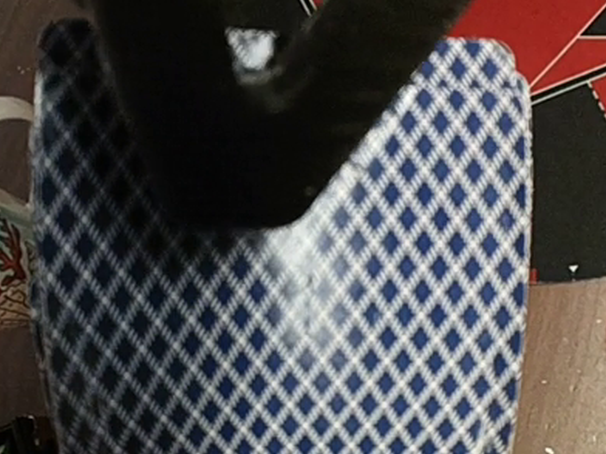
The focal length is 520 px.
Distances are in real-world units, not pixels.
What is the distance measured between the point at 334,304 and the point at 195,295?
15 mm

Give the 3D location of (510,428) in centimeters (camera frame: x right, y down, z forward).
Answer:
(2.7, 2.6, 6.0)

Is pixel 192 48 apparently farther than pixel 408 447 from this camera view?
No

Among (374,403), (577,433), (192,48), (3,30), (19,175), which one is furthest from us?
(3,30)

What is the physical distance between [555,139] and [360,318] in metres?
0.239

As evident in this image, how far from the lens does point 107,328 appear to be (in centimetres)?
5.4

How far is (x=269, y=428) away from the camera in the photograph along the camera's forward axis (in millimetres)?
58

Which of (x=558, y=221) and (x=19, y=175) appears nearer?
(x=558, y=221)

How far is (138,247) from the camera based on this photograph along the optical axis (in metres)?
0.054

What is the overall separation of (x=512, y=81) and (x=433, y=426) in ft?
0.143

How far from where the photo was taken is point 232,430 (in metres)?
0.057

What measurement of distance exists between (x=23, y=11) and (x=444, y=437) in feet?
1.608

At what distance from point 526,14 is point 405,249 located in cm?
27.9

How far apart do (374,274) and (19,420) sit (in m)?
0.292

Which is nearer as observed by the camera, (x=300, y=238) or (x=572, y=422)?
(x=300, y=238)

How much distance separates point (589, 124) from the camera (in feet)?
0.816

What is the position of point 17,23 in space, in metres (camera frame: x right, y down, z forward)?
(-0.257, -0.185, 0.397)

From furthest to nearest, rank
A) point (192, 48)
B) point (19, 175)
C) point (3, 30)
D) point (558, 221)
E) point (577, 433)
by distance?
1. point (3, 30)
2. point (19, 175)
3. point (558, 221)
4. point (577, 433)
5. point (192, 48)

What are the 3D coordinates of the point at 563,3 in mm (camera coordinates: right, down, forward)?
(158, -136, 269)

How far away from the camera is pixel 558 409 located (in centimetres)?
22.1

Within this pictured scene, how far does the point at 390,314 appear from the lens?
0.058m

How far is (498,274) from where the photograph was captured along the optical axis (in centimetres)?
6.0

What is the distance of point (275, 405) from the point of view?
57 millimetres
